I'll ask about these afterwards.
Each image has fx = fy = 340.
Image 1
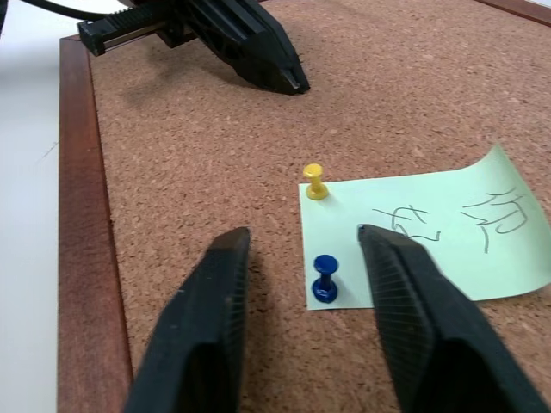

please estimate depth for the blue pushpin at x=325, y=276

9.3 centimeters

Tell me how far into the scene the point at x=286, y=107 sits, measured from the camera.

16.1 centimeters

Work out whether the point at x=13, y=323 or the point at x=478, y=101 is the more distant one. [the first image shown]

The point at x=478, y=101

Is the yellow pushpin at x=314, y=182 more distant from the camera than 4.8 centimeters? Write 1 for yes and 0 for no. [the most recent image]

1

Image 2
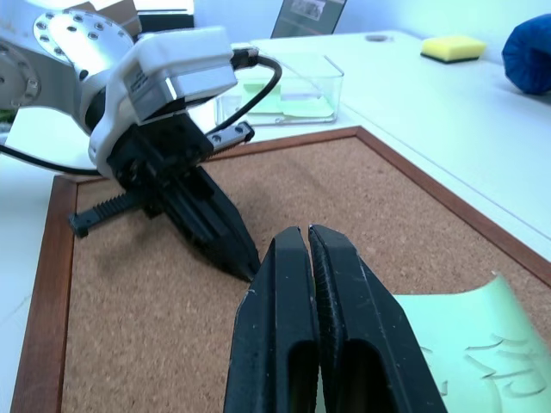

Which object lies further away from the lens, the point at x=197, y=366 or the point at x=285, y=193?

The point at x=285, y=193

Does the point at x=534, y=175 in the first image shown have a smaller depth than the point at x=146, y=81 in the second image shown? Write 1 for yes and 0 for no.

1

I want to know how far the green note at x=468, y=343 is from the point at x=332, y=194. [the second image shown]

13.8 centimeters

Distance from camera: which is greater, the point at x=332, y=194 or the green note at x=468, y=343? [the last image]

The point at x=332, y=194

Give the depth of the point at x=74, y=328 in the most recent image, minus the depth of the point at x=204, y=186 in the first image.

3.5 centimeters

